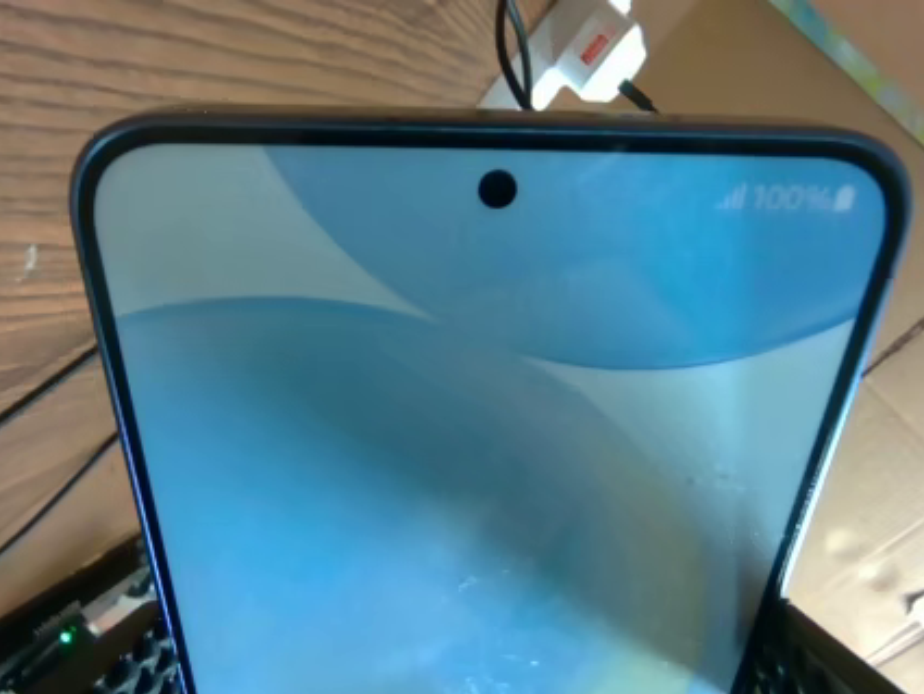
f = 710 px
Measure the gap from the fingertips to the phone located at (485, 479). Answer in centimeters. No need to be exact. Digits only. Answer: 3
